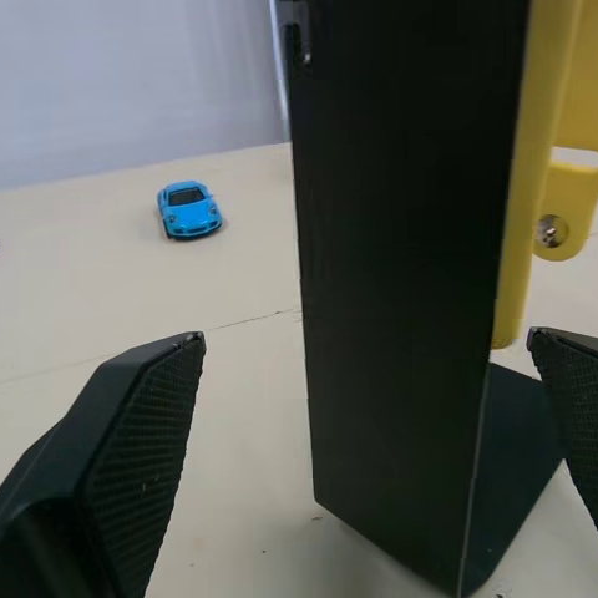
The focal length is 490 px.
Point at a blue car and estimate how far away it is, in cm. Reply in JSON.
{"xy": [187, 204], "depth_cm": 40.0}
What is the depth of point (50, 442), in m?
0.061
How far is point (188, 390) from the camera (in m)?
0.093
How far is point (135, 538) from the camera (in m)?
0.068
